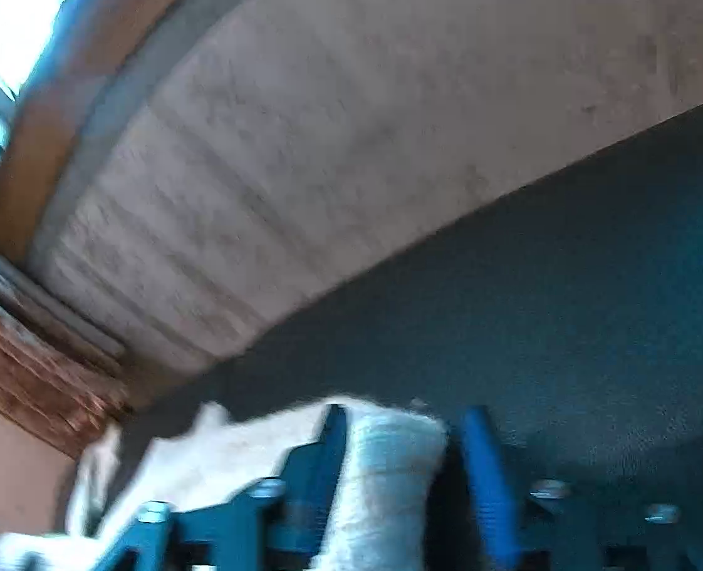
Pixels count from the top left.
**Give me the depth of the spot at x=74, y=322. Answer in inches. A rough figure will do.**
23

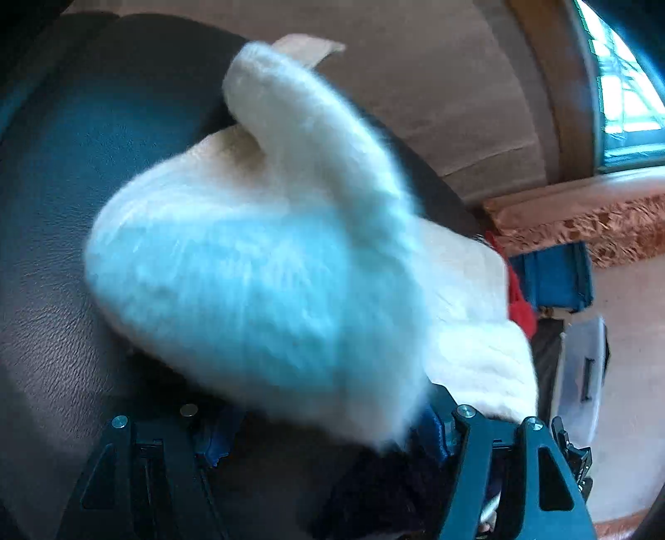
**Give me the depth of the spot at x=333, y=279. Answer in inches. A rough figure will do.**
3

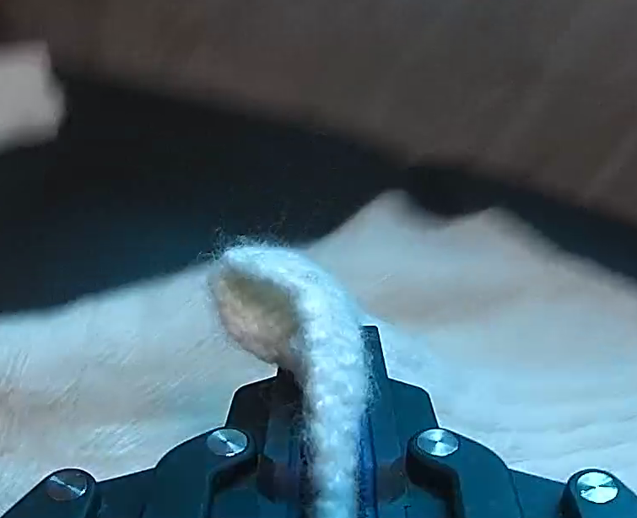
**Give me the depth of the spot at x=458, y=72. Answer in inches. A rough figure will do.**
21

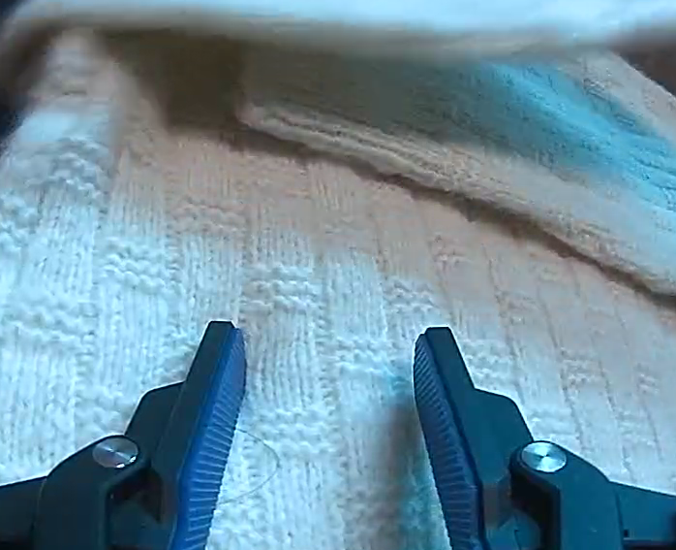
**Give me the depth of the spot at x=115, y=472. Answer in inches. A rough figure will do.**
3

